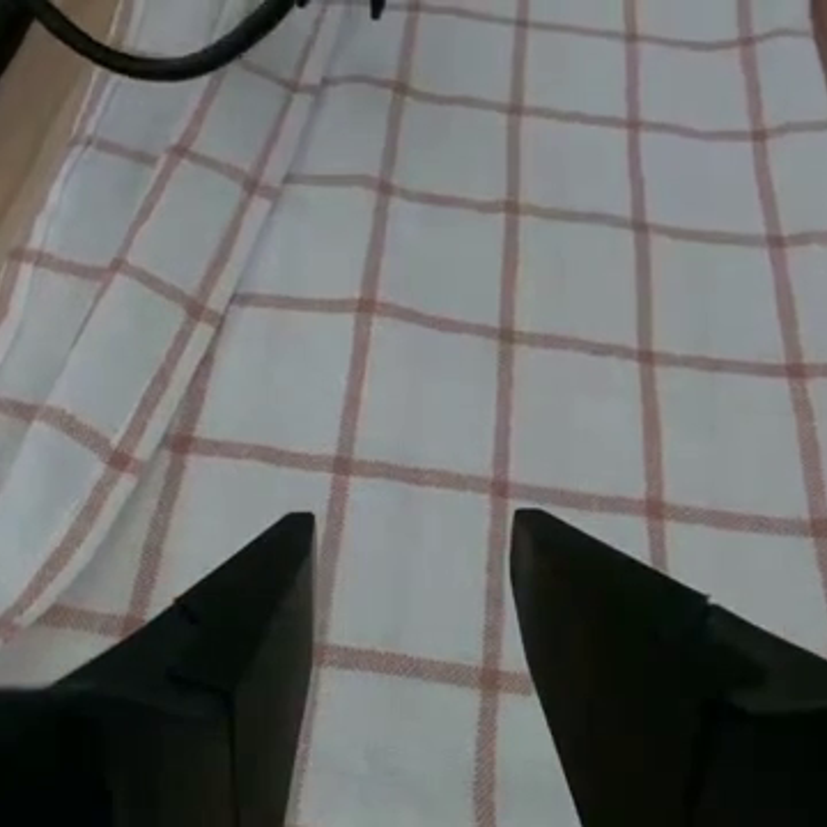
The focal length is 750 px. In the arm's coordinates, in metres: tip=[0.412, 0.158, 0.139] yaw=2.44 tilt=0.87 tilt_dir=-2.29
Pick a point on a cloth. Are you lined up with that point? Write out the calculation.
Cloth: at (437, 279)
Where the gripper would land, going straight down: (384, 709)
Gap right in the image ≈ 0.025 m
Gap up in the image ≈ 0.163 m
Image right, in the arm's axes = (cos(yaw), sin(yaw)) = (cos(2.44), sin(2.44)) = (-0.764, 0.645)
Image up, in the arm's axes = (-sin(yaw), cos(yaw)) = (-0.645, -0.764)
Move = gap right * image right + gap up * image up = 0.025 * (-0.764, 0.645) + 0.163 * (-0.645, -0.764) = (-0.124, -0.108) m
Goal = tip + move = (0.412, 0.158) + (-0.124, -0.108) = (0.288, 0.050) m
Distance to move = sqrt((-0.124)^2 + (-0.108)^2) = 0.164 m
Lined up (within 0.02 m)? 0.164 >= 0.02, so no
